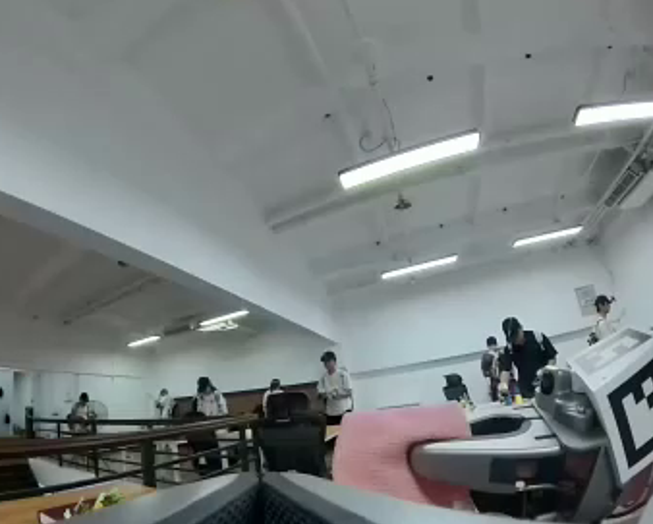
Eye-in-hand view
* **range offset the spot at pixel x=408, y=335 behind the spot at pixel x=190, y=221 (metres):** 3.25
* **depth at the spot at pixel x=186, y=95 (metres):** 2.36
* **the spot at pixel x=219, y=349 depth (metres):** 5.86
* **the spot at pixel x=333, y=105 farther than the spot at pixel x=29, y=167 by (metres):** 1.82
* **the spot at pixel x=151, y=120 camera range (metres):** 2.19
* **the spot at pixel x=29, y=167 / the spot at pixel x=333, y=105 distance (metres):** 2.59
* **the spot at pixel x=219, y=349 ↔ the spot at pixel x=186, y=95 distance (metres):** 5.04
